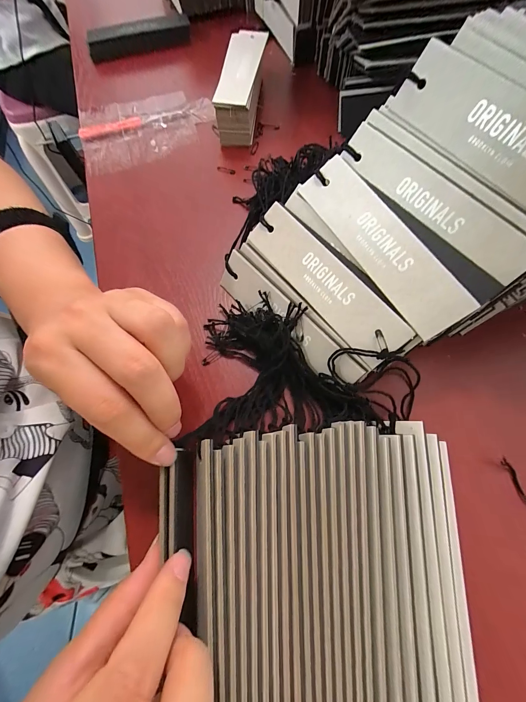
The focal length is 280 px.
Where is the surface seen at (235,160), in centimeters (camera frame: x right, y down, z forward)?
(-2.8, -19.5, 28.6)

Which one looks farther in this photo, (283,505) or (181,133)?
(181,133)

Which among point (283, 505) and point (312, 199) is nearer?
point (283, 505)

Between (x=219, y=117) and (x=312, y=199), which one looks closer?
(x=312, y=199)

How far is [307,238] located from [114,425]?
155mm

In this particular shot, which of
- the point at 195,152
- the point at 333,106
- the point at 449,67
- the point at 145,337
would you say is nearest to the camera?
the point at 145,337

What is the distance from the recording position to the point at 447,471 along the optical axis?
16.4cm

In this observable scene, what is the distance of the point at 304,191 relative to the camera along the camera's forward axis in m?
0.186

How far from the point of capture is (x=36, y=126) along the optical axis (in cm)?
87.7

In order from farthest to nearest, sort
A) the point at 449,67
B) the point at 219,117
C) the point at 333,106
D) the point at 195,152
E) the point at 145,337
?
the point at 333,106 → the point at 195,152 → the point at 219,117 → the point at 449,67 → the point at 145,337

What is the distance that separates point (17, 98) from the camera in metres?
0.834

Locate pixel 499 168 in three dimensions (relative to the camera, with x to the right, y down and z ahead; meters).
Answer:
(0.121, -0.093, 0.143)

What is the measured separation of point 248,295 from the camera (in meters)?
0.208

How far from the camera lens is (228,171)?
27.6 cm

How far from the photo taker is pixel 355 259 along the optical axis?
0.171 metres

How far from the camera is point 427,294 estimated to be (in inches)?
6.13

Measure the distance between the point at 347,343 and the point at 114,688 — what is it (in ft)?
0.561

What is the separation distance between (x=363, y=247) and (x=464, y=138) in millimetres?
71

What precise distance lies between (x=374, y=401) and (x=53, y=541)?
0.900 feet

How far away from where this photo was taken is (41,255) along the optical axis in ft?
0.643

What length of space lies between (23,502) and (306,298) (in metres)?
0.238

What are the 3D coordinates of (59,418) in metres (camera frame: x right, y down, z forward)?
(-0.168, 0.055, 0.231)

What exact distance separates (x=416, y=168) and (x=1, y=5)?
1145 millimetres
